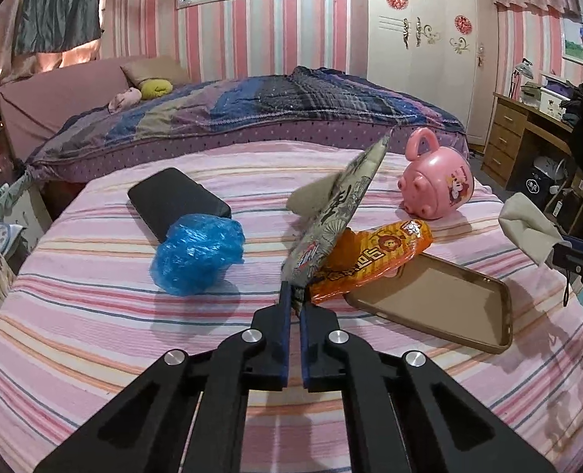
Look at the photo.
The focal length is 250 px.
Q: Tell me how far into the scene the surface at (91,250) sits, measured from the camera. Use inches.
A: 8 inches
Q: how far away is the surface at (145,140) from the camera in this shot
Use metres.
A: 0.70 metres
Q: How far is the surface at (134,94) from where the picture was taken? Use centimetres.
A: 121 centimetres
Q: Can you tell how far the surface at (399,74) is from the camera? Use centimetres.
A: 166 centimetres
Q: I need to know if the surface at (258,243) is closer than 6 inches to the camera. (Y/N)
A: N
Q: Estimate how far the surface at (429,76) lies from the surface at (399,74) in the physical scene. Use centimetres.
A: 32 centimetres
